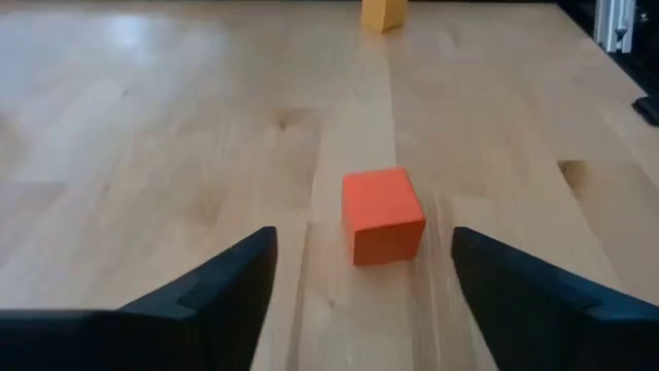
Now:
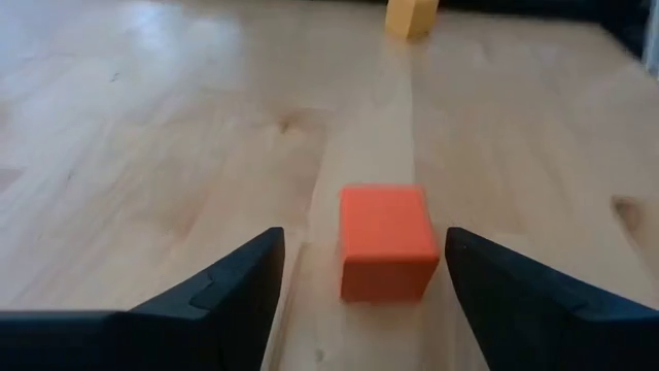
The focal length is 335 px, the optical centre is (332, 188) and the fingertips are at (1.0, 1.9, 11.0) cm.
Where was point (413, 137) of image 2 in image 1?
[394, 124]
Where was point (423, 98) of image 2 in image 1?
[401, 87]
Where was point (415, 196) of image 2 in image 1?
[401, 175]
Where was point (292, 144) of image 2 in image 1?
[292, 141]
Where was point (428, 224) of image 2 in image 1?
[413, 195]
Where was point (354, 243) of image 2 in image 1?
[356, 218]
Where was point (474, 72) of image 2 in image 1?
[445, 59]
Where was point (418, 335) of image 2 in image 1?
[411, 282]
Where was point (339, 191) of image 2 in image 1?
[340, 178]
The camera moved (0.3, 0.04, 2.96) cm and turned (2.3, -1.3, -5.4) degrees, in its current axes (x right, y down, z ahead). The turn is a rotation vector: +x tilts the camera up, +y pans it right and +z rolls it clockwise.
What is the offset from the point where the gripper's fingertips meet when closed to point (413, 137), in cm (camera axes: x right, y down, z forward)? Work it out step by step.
Match in image 1: (394, 124)
Lens distortion: small
Without the rotation = (394, 124) rotated by (-2.3, 1.3, 5.4) degrees = (407, 144)
Disparity in y = 144 − 137 = 7 px, too small to triangulate
Depth ≈ 18.8 cm
Right of the camera = (x − centre x) × depth / focal length = (413 − 332) × 18.8 / 335 = 4.5 cm
Down from the camera = (y − centre y) × depth / focal length = (137 − 188) × 18.8 / 335 = -2.9 cm
Offset = (right, down, depth) − fingertips = (4.5, -2.9, 18.8) − (1.0, 1.9, 11.0) = (3.5, -4.8, 7.8) cm
Between the fingers? no
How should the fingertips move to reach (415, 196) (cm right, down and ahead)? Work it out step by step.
Match in image 1: (401, 175)
Lens distortion: small
Without the rotation = (401, 175) rotated by (-2.3, 1.3, 5.4) degrees = (409, 195)
Disparity in x = 409 − 415 = -6 px, too small to triangulate
Depth ≈ 10.6 cm
Right of the camera = (x − centre x) × depth / focal length = (415 − 332) × 10.6 / 335 = 2.6 cm
Down from the camera = (y − centre y) × depth / focal length = (196 − 188) × 10.6 / 335 = 0.3 cm
Offset = (right, down, depth) − fingertips = (2.6, 0.3, 10.6) − (1.0, 1.9, 11.0) = (1.6, -1.6, -0.4) cm
Between the fingers? maybe
